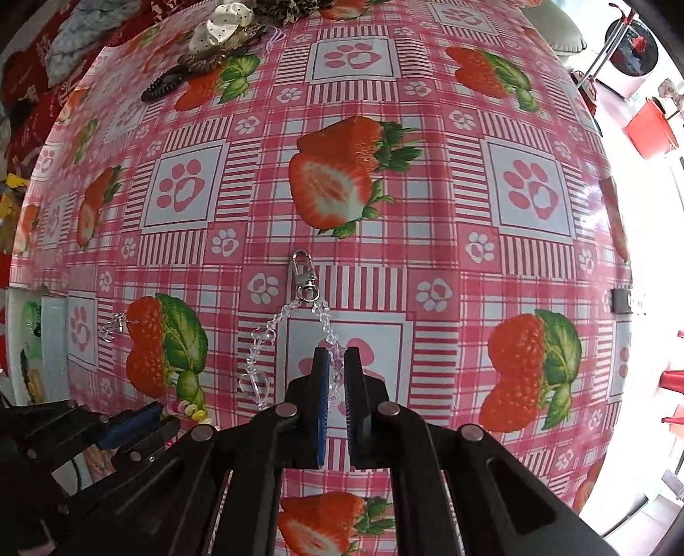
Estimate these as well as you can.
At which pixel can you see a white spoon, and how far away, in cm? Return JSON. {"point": null, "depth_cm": null}
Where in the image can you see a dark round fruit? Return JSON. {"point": null}
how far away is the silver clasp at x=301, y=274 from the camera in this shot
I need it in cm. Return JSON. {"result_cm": 15.5}
